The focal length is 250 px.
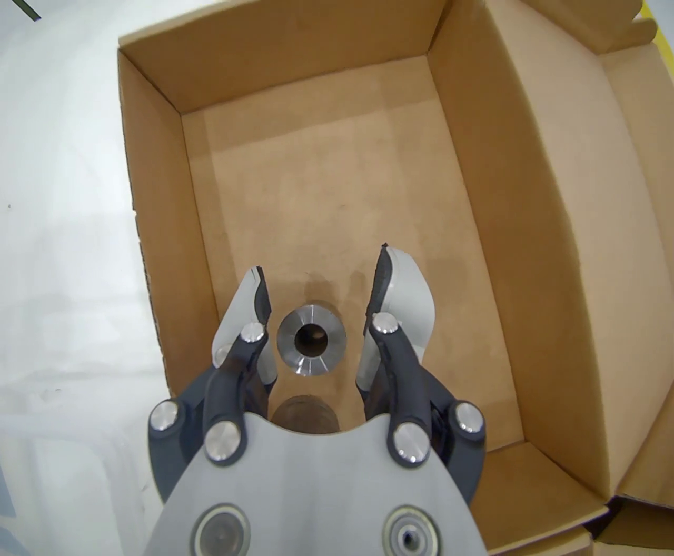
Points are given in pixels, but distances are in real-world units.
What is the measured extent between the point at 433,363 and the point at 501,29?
0.20m

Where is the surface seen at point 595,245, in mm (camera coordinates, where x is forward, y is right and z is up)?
(120, 135, 11)

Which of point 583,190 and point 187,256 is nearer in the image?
point 583,190

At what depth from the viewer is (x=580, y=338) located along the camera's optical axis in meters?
0.12

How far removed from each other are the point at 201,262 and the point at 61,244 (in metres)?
0.14

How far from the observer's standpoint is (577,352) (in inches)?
4.80

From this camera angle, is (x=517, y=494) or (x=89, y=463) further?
(x=89, y=463)

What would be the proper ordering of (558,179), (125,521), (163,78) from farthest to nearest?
(125,521) > (163,78) > (558,179)

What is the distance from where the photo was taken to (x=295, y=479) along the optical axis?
51 mm

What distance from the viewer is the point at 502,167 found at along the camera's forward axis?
144 mm

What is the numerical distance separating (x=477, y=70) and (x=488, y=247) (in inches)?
4.34

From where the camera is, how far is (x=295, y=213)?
0.18m

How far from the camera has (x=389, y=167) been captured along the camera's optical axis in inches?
7.23

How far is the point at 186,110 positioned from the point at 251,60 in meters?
0.07

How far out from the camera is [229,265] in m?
0.18

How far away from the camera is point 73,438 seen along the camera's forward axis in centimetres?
18.6

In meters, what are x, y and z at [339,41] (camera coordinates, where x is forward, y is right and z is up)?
(0.163, 0.005, 0.153)

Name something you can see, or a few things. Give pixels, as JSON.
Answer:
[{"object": "shiny metal bushing", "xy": [311, 340]}]
